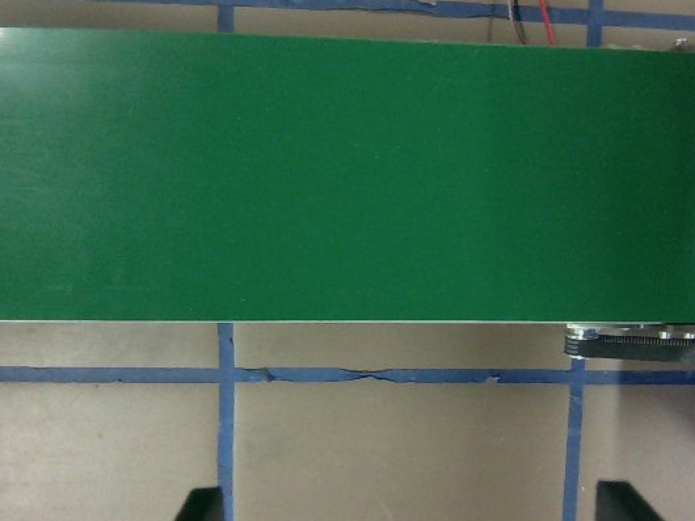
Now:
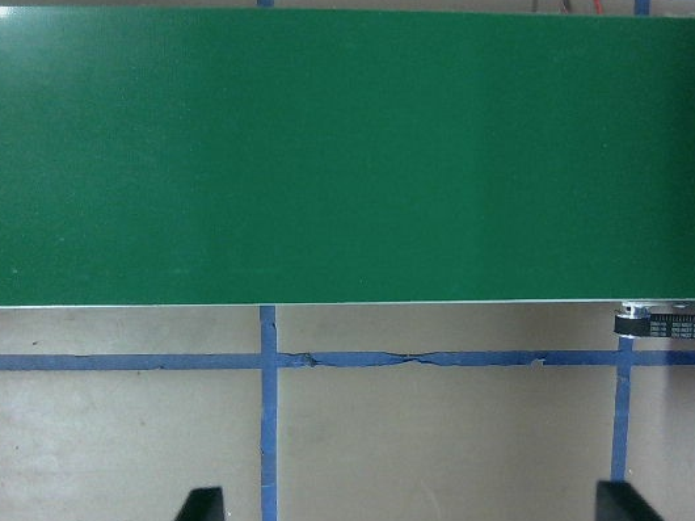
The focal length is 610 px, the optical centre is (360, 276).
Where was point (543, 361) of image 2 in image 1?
[497, 379]
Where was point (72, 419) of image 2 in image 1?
[30, 430]
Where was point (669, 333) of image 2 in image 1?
[619, 354]
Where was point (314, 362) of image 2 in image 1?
[271, 378]
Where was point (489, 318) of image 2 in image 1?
[445, 336]
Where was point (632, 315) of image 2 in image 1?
[581, 336]
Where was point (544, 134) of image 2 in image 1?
[492, 160]
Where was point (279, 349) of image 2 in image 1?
[237, 364]
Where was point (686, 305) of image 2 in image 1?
[629, 328]
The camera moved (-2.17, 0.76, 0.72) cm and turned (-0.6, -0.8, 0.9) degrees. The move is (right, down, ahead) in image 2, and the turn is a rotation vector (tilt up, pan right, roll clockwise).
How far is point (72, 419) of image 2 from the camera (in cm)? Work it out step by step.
In image 1: (30, 430)
Lens distortion: small
Corrected for the turn = (30, 430) rotated by (0.6, 0.8, -0.9) degrees = (44, 427)
Parallax in x = 44 - 72 = -28 px
Pixels from centre = 44 - 360 = -316 px
Depth = (focal length * move right - pixels from centre * move ahead) / parallax = (610 * (-2.17) - (-316) * 0.72) / (-28) = (-1323.7 - (-227.52)) / (-28) = -1096.18 / (-28) = 39.1 cm
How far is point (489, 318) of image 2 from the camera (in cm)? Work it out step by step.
In image 1: (445, 336)
Lens distortion: small
Corrected for the turn = (445, 336) rotated by (0.6, 0.8, -0.9) degrees = (454, 328)
Parallax in x = 454 - 489 = -35 px
Pixels from centre = 454 - 360 = 94 px
Depth = (focal length * move right - pixels from centre * move ahead) / parallax = (610 * (-2.17) - 94 * 0.72) / (-35) = (-1323.7 - 67.68) / (-35) = -1391.38 / (-35) = 39.8 cm
